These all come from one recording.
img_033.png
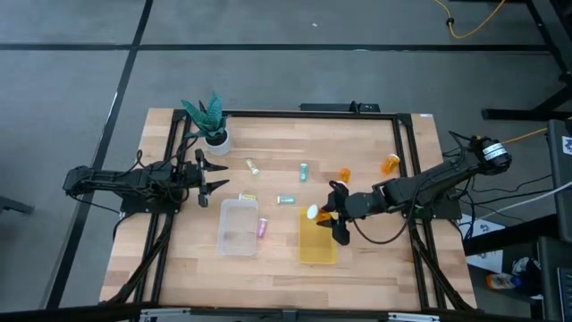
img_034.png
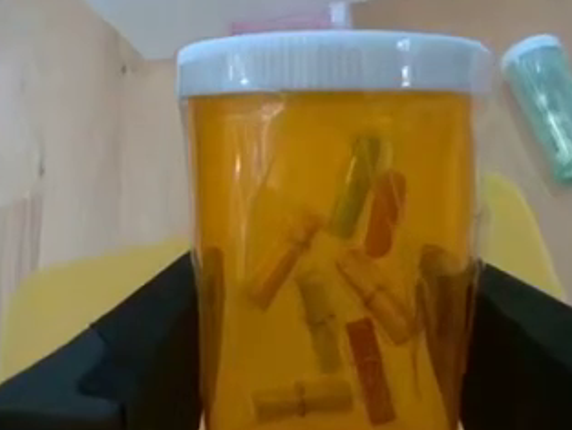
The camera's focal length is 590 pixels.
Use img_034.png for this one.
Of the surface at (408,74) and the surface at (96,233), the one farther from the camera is the surface at (96,233).
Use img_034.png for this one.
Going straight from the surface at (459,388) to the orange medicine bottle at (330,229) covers 3 centimeters.
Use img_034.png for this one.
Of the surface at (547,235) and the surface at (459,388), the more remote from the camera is the surface at (547,235).
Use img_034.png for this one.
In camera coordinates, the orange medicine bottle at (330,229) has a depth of 8 centimeters.
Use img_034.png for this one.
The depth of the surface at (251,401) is 8 centimeters.
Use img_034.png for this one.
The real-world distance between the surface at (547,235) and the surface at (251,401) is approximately 20 centimeters.
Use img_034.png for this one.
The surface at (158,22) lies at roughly 32 centimeters from the camera.
